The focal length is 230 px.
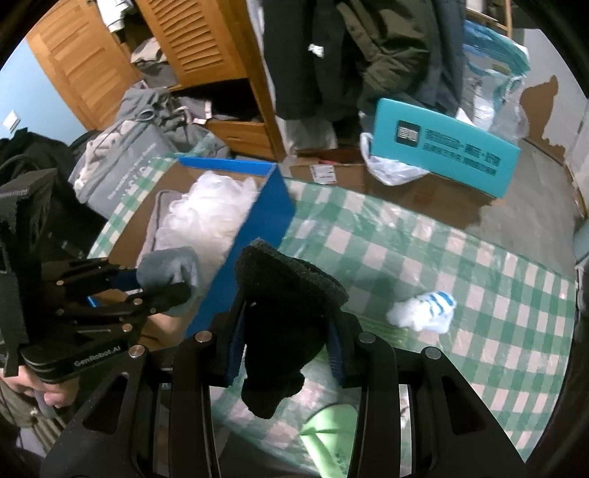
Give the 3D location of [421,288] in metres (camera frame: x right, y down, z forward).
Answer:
(0.191, 0.071, 0.271)

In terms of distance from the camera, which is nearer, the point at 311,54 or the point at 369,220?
the point at 369,220

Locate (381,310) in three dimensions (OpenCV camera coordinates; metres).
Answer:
(0.129, 0.098, 0.273)

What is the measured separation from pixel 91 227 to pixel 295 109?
0.786 m

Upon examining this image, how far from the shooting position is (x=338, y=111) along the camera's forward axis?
498mm

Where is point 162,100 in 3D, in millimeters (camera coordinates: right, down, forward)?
(-521, -587, 732)

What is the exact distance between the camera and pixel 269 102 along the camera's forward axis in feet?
2.366

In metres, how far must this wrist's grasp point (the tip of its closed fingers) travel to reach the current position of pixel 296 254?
0.192

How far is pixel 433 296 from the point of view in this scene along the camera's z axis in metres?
0.228

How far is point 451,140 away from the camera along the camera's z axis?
13.21 inches

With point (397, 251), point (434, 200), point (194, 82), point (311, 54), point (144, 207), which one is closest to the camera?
point (397, 251)

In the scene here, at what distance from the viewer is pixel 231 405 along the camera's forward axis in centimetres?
23.4

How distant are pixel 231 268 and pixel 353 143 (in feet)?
2.449

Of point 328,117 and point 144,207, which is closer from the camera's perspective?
point 144,207

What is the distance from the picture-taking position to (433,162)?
1.278ft

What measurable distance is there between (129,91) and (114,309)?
3.441ft

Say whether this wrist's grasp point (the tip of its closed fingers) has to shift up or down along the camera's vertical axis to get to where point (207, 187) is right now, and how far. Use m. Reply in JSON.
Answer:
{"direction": "up", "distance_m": 0.099}

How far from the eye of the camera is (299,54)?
1.325 ft

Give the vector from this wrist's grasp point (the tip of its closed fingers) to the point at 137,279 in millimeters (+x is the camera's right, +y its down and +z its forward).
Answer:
(-119, -3, 22)

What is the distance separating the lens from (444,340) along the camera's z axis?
0.760ft

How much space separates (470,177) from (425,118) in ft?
0.537

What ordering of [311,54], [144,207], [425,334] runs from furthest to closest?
[311,54], [144,207], [425,334]

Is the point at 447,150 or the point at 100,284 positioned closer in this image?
the point at 100,284

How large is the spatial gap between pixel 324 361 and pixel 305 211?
0.752 ft

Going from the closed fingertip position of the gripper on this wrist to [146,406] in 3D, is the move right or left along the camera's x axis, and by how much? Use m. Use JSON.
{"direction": "left", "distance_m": 0.042}

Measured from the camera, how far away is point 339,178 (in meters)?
0.712

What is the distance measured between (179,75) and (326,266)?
95.3 centimetres
